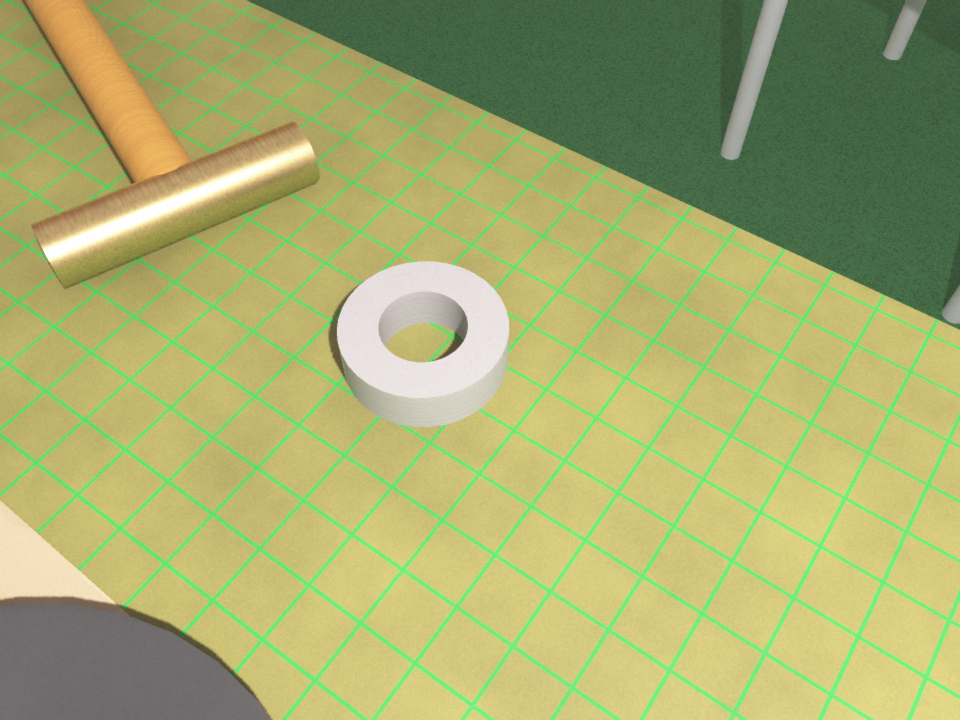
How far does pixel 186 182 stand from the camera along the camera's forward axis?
351mm

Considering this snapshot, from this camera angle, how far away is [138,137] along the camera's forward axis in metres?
0.366

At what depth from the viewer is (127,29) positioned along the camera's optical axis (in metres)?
0.451

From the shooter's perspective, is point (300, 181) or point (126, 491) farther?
point (300, 181)

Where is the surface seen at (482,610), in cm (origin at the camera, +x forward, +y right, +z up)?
(27.8, 0.1, -7.8)

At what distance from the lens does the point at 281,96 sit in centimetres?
42.1

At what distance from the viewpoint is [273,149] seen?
0.362 meters

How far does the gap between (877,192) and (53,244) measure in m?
1.183

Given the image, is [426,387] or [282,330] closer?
[426,387]

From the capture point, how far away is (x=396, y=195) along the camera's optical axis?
383 mm

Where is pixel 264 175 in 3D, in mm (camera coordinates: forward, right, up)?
(361, -87, 75)

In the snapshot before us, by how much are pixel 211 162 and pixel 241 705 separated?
0.694 feet

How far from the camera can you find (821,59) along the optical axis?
1.429 m

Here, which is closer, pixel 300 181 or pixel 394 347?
pixel 394 347

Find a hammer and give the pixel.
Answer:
[152,160]

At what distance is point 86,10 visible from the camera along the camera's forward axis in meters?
0.423

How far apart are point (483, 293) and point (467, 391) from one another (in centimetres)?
4.2

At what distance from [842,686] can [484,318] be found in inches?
6.45
